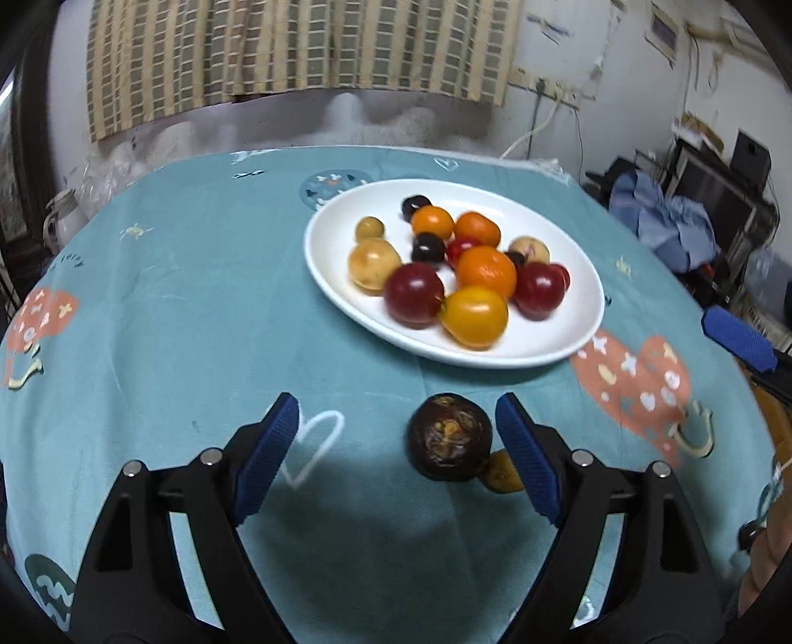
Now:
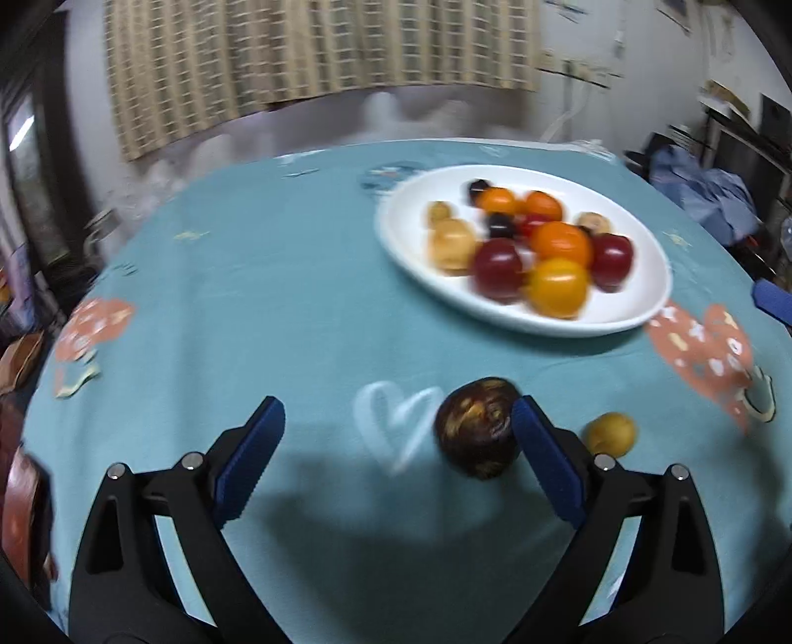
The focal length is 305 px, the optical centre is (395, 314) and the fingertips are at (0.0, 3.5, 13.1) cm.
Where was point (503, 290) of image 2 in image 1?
[417, 315]
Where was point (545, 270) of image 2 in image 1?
[462, 298]
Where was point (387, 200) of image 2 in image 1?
[320, 212]
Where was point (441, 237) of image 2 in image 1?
[362, 255]
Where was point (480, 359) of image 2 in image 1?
[388, 385]
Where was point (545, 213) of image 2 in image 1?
[478, 235]
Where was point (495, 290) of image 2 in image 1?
[409, 314]
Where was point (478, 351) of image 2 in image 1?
[387, 376]
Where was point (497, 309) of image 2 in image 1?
[408, 335]
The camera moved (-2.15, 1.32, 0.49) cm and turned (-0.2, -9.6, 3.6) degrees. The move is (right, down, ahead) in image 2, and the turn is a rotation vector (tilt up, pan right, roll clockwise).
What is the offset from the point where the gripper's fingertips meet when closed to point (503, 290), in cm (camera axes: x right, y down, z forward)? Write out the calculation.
Same point in image 1: (417, 315)
Lens distortion: too large to triangulate
Estimated depth: about 17.8 cm
Right of the camera: about 6.6 cm
Down from the camera: about -1.5 cm
From the fingertips = (right, down, depth) - fingertips = (6.6, -1.5, 17.8) - (0.0, 3.5, 13.1) = (6.6, -5.0, 4.7) cm
Would closing now pinch that exact spot? no
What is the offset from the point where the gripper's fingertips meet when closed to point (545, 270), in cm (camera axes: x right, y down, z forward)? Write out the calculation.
Same point in image 1: (462, 298)
Lens distortion: too large to triangulate
Estimated depth: about 16.2 cm
Right of the camera: about 8.8 cm
Down from the camera: about -2.5 cm
From the fingertips = (right, down, depth) - fingertips = (8.8, -2.5, 16.2) - (0.0, 3.5, 13.1) = (8.8, -6.0, 3.1) cm
Would closing now pinch that exact spot? no
